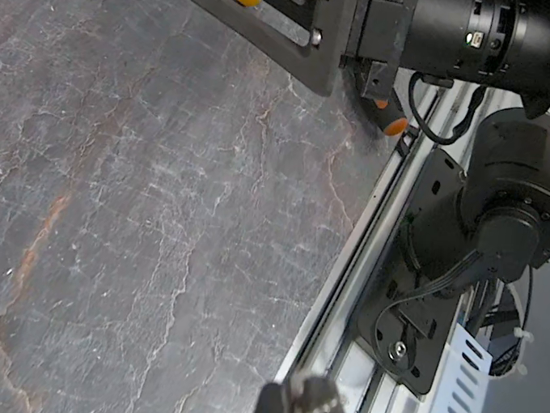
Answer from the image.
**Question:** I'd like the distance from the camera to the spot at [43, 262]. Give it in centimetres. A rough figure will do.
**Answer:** About 31 centimetres

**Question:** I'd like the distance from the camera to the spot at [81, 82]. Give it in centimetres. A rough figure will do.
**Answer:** About 36 centimetres

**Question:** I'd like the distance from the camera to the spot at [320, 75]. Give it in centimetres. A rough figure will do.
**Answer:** About 24 centimetres

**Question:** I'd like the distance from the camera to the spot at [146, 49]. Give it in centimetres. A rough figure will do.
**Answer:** About 39 centimetres

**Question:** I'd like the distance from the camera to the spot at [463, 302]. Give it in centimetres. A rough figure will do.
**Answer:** About 45 centimetres

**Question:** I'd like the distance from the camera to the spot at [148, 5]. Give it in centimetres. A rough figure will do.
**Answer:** About 41 centimetres

